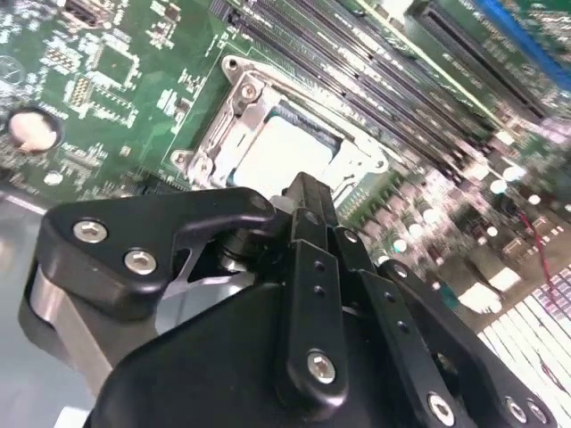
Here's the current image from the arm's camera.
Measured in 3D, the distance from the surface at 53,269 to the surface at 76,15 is 125mm.
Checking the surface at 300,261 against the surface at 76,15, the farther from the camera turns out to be the surface at 76,15.
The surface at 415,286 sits 111mm from the camera.
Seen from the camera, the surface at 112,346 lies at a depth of 63mm.
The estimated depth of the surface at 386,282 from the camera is 100mm.
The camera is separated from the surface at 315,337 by 69mm.
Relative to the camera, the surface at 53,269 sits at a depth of 67mm.
